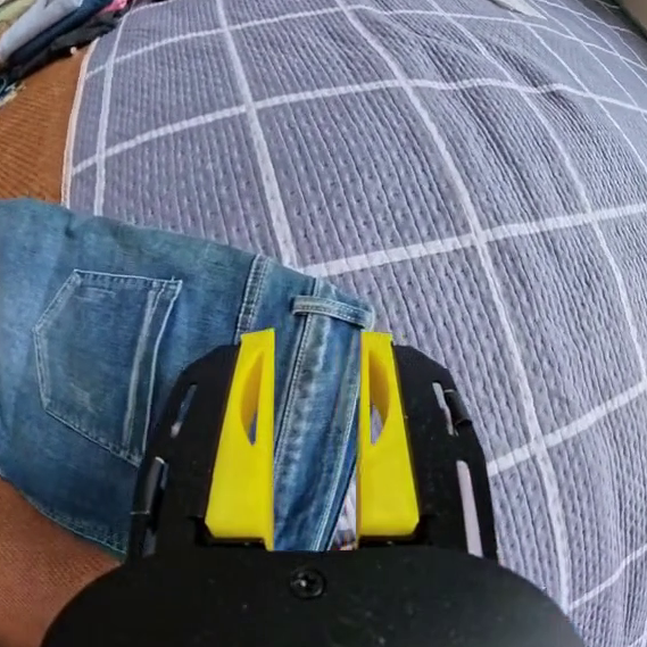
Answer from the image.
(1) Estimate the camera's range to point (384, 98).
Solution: 11.1 in
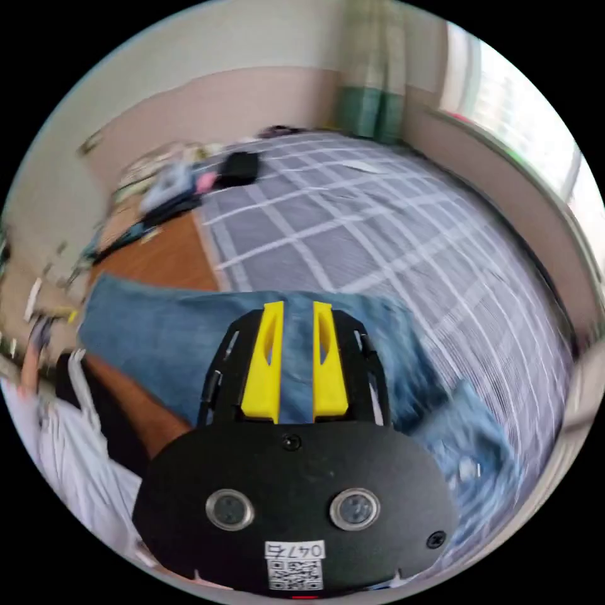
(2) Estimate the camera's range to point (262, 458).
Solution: 1.6 in
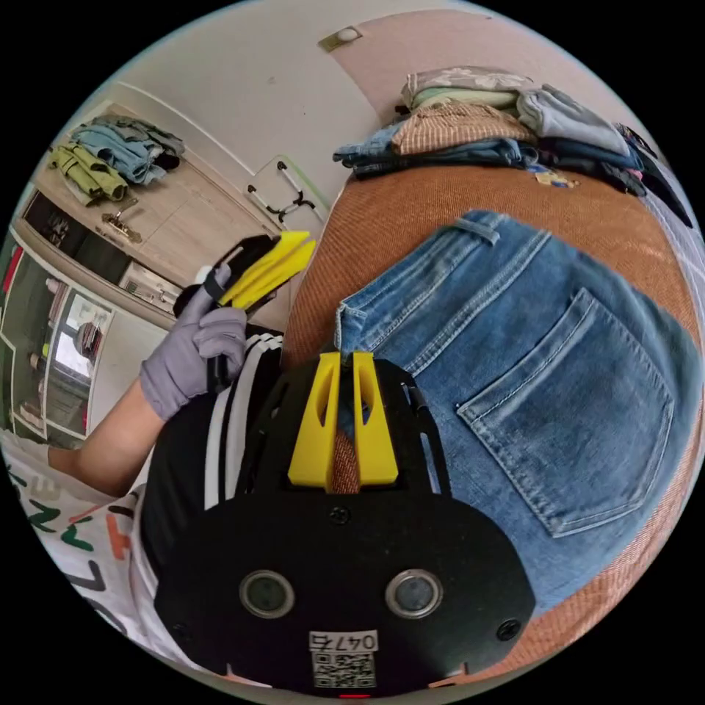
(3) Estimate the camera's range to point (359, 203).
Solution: 13.1 in
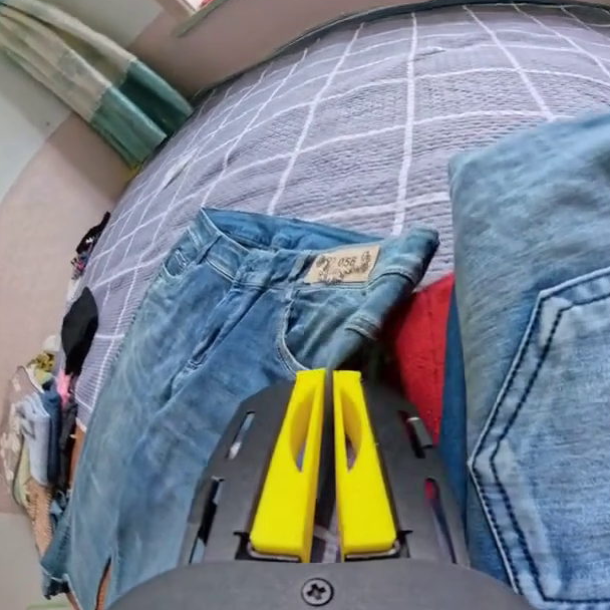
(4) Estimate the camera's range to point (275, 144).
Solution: 19.8 in
